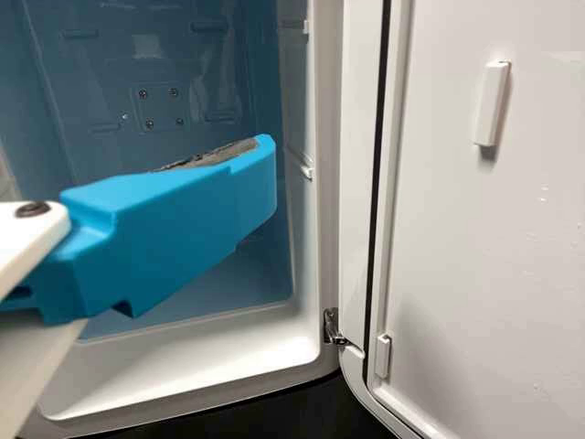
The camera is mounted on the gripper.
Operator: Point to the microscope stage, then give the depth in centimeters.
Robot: I can't find the microscope stage in this picture.
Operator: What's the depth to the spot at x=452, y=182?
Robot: Seen from the camera, the spot at x=452, y=182 lies at a depth of 19.8 cm.
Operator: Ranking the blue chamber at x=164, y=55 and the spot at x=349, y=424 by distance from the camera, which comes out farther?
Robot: Comparing the spot at x=349, y=424 and the blue chamber at x=164, y=55, the more distant object is the blue chamber at x=164, y=55.
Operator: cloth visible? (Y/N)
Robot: N
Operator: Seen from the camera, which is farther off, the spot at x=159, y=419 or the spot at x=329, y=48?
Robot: Of the pair the spot at x=159, y=419 and the spot at x=329, y=48, the one farther out is the spot at x=159, y=419.
